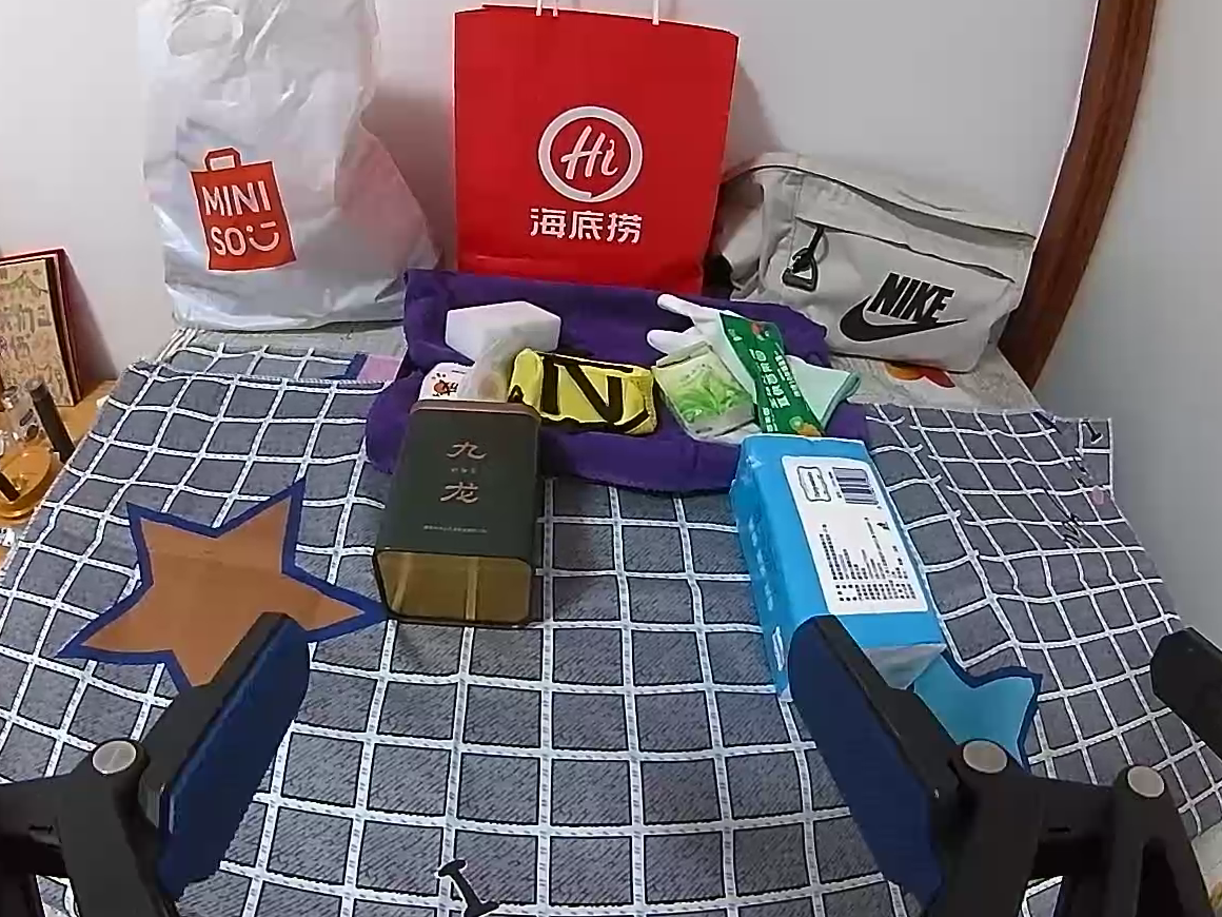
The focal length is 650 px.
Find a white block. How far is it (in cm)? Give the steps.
Pixel: (474, 328)
Edges: (444, 335), (560, 323)
Apparent size = √((560 - 444)² + (335 - 323)²) = 117 px
Actual size ≈ 9.3 cm
Depth = focal length · actual size / apparent size = 650 · 9.3 / 117 = 51.7 cm
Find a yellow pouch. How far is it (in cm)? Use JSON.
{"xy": [579, 394], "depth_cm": 46.8}
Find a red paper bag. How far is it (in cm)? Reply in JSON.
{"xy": [591, 123], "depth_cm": 48.1}
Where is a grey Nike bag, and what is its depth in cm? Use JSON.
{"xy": [913, 275], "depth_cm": 52.9}
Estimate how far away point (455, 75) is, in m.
0.460
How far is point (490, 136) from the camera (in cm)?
49.4
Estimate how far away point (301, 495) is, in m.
0.404
